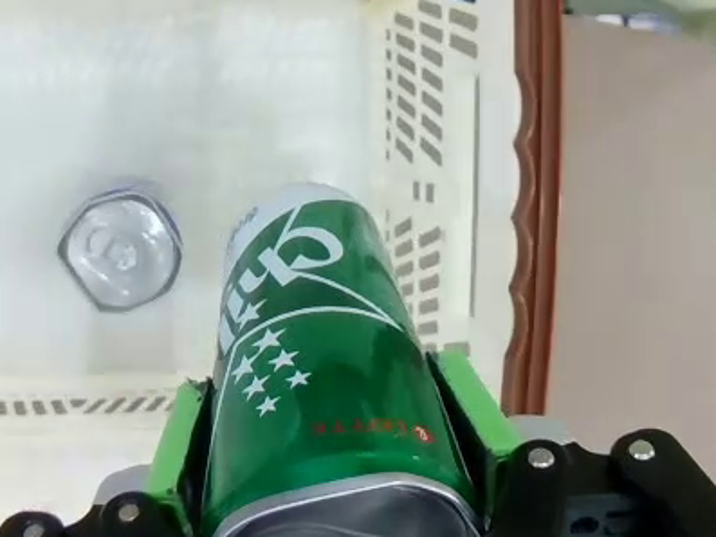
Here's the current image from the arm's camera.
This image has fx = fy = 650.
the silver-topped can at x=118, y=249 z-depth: 14.8 in
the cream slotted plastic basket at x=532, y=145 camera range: 8.8 in
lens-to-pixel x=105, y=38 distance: 13.9 in
